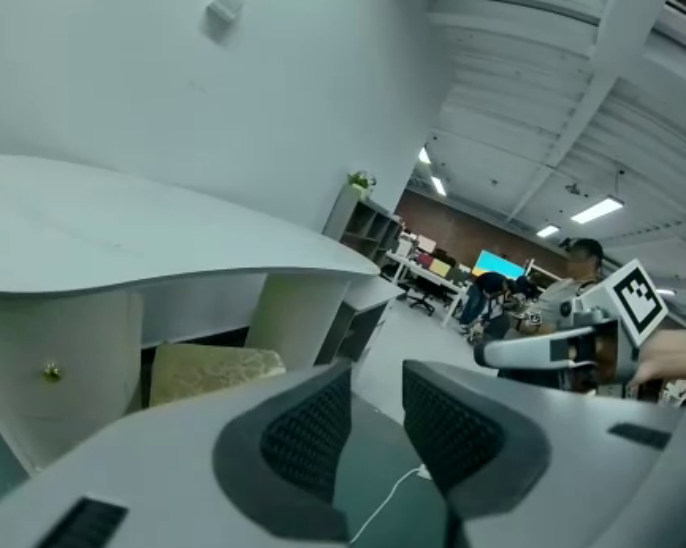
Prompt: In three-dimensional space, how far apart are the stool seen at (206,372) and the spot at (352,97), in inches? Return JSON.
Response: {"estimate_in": 51.1}

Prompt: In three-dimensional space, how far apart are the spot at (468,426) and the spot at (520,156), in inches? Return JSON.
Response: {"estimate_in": 138.8}

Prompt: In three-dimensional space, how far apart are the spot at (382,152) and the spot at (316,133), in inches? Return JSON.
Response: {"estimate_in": 27.3}

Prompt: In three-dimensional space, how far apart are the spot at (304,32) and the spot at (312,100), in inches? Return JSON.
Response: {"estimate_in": 11.2}

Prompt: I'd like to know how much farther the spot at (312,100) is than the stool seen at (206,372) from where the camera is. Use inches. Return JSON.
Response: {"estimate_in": 13.3}

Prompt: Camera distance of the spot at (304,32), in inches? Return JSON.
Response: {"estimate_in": 25.4}

